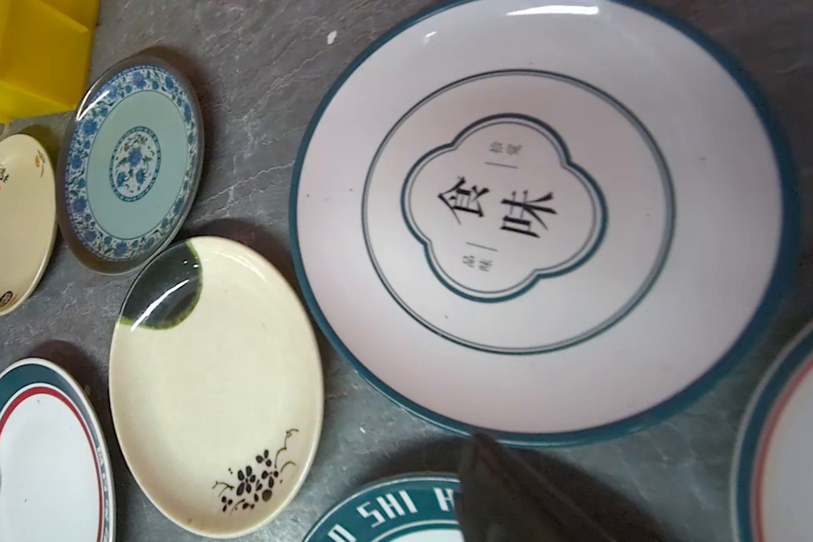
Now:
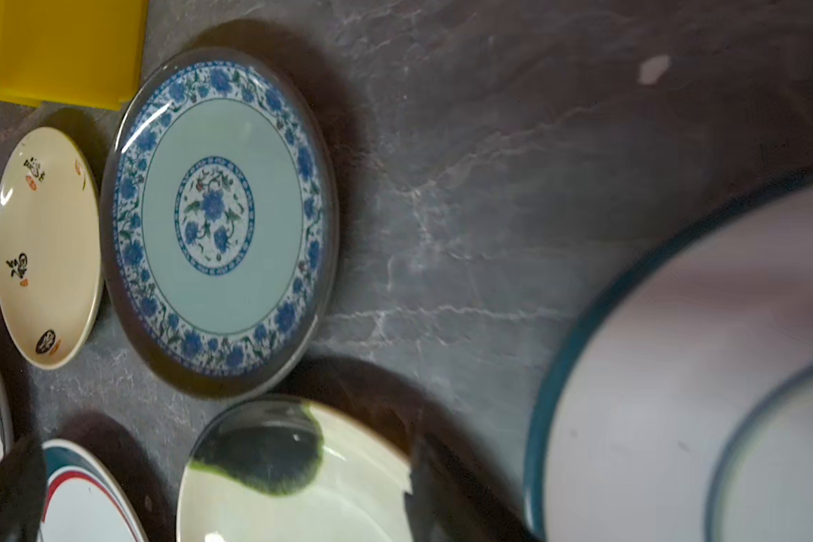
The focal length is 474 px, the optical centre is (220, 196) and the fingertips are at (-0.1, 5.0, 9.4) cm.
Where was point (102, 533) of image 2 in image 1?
[51, 437]
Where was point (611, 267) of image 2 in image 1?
[312, 113]
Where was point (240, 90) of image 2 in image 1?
[151, 82]
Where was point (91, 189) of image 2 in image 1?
[49, 170]
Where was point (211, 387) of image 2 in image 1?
[135, 263]
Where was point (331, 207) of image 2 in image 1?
[199, 126]
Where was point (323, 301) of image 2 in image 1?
[194, 191]
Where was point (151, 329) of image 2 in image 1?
[92, 248]
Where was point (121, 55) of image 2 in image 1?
[74, 77]
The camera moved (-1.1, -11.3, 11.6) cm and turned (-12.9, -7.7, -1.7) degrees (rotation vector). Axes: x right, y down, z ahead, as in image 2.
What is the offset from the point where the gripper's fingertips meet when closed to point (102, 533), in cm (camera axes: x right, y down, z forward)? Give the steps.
In image 1: (51, 437)
Lens distortion: small
Corrected for the turn = (51, 437) rotated by (12.9, 7.7, 1.7) degrees = (126, 305)
Shift in y = 305 - 533 = -228 px
Pixels from centre = 305 - 196 = 109 px
Depth = (focal length * move down - pixels from centre * move ahead) / shift = (474 * (-11.3) - 109 * 11.6) / (-228) = (-5356.2 - 1264.4) / (-228) = -6620.6 / (-228) = 29.0 cm
Right of the camera ≈ -7.3 cm
Down from the camera ≈ 19.3 cm
Offset = (right, down, depth) - fingertips = (-7.3, 19.3, 29.0) - (-0.1, 5.0, 9.4) = (-7.2, 14.3, 19.6) cm
Between the fingers? no
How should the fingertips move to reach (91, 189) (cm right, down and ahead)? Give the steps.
In image 1: (49, 170)
Lens distortion: small
Corrected for the turn = (49, 170) rotated by (12.9, 7.7, 1.7) degrees = (116, 59)
Shift in y = 59 - 189 = -130 px
Pixels from centre = 59 - 196 = -137 px
Depth = (focal length * move down - pixels from centre * move ahead) / shift = (474 * (-11.3) - (-137) * 11.6) / (-130) = (-5356.2 - (-1589.2)) / (-130) = -3767 / (-130) = 29.0 cm
Right of the camera = (x - centre x) * depth / focal length = (91 - 220) * 29.0 / 474 = -7.9 cm
Down from the camera = (y - centre y) * depth / focal length = (189 - 196) * 29.0 / 474 = -0.4 cm
Offset = (right, down, depth) - fingertips = (-7.9, -0.4, 29.0) - (-0.1, 5.0, 9.4) = (-7.8, -5.4, 19.6) cm
Between the fingers? no
